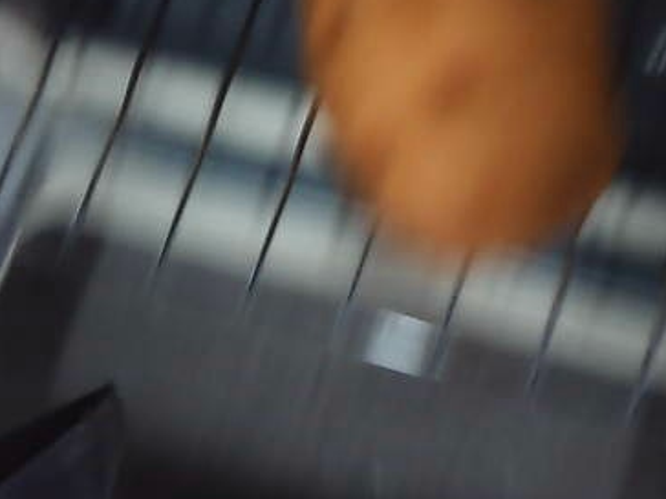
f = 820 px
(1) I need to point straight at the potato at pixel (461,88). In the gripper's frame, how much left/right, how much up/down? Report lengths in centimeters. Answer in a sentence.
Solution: Shift 0.8 centimeters to the right and 4.6 centimeters up.
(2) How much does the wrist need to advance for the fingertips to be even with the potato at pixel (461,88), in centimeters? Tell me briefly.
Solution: 3.3 centimeters along the approach axis.
